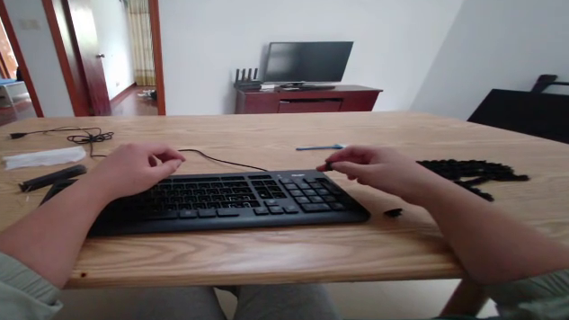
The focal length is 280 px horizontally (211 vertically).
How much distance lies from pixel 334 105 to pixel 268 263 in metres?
2.60

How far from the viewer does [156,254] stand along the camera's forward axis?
0.26m

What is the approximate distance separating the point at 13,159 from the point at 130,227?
37.0cm

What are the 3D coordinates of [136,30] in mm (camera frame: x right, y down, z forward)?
(-2644, -3162, 4667)

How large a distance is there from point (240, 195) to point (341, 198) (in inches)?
5.23

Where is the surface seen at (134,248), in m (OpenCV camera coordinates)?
(-0.159, 0.128, 0.265)

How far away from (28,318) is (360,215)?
0.38 metres

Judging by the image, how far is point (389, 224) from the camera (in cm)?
40.0

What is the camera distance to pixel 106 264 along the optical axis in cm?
23.5

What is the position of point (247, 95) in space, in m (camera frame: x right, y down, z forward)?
(-0.315, -0.700, 2.376)

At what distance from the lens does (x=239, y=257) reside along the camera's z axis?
289mm

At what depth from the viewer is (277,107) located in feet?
8.23

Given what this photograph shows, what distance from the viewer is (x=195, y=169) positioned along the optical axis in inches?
18.38

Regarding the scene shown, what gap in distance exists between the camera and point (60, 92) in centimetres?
210.0

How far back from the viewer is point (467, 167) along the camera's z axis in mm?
627

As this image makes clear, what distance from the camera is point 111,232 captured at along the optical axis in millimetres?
274

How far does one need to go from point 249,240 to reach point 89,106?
3.10 metres
